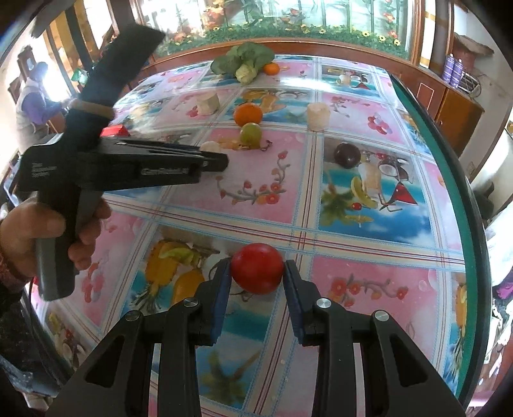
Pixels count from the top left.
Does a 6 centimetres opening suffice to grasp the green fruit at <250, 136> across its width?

yes

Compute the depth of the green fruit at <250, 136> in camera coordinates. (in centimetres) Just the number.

20.4

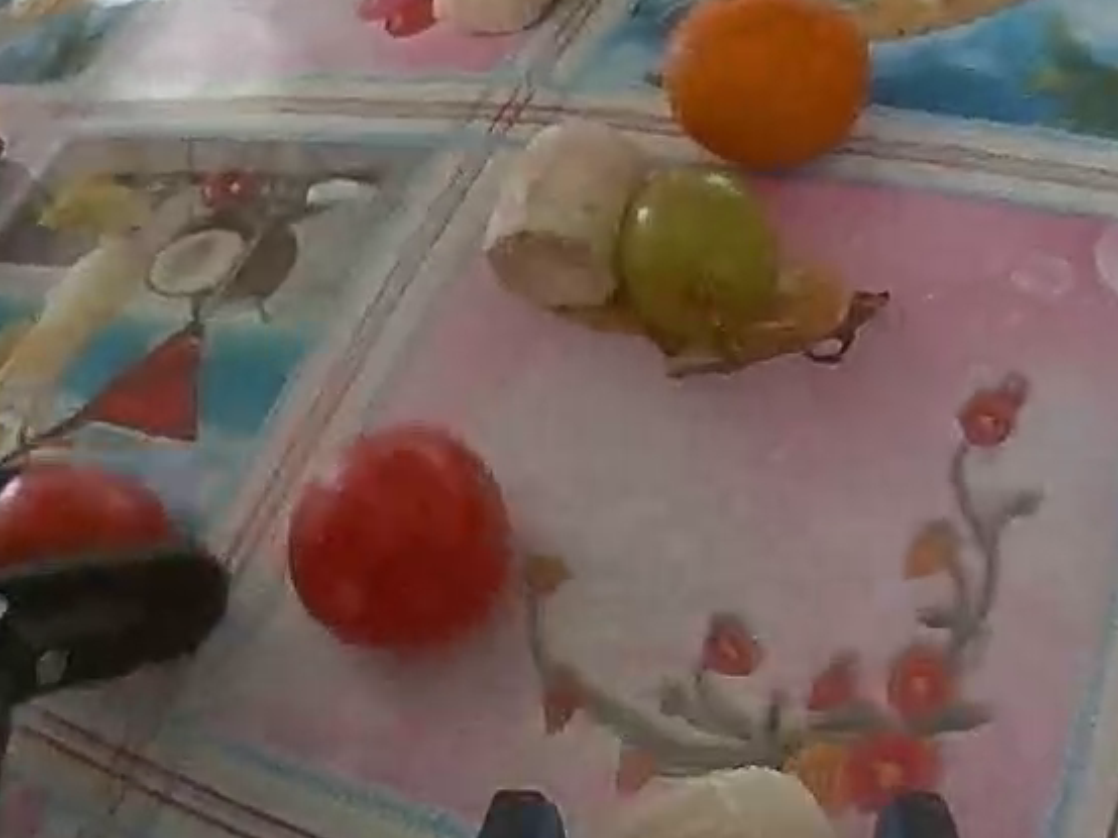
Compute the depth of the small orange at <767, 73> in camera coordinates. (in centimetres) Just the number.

20.1

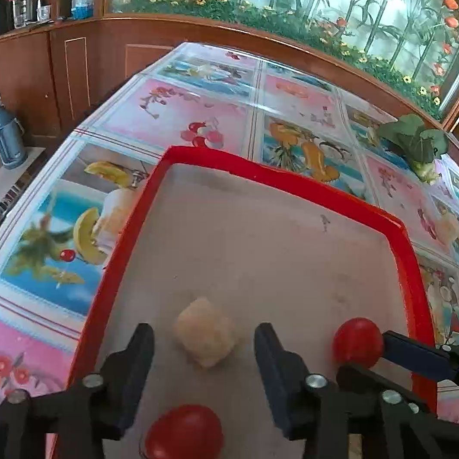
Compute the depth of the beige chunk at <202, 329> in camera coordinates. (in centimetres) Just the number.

12.3

